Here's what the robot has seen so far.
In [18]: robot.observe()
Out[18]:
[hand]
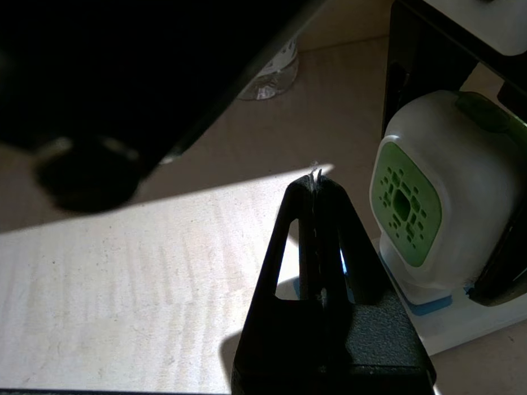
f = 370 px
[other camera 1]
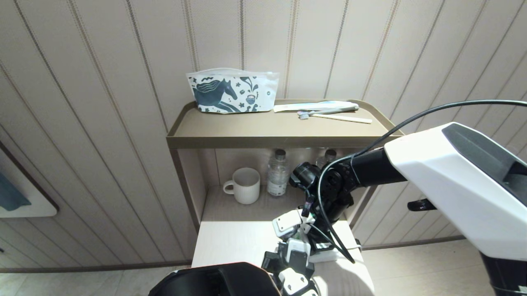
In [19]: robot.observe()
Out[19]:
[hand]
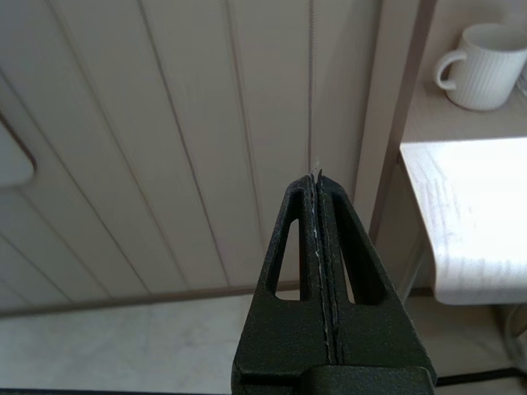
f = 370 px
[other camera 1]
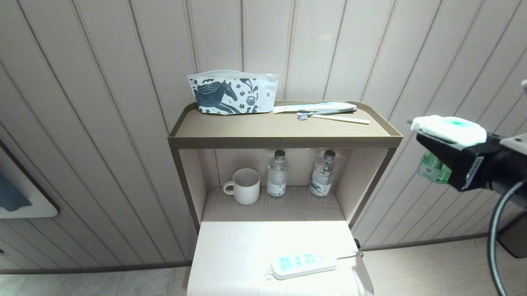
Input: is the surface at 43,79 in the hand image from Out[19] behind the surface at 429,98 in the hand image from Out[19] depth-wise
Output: yes
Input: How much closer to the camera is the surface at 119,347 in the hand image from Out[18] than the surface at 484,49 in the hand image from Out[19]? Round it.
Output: 11 in
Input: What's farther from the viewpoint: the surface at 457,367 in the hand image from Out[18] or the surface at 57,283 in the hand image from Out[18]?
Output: the surface at 57,283 in the hand image from Out[18]
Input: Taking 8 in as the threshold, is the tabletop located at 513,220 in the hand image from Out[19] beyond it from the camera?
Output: yes
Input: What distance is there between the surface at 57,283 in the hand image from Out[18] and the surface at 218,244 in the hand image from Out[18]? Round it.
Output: approximately 4 in
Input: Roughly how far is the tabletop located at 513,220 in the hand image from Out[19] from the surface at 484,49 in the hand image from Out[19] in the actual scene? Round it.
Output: approximately 10 in
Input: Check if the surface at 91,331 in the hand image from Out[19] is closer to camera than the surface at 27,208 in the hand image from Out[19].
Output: no
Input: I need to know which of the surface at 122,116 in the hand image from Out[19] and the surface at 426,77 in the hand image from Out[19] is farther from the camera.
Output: the surface at 122,116 in the hand image from Out[19]
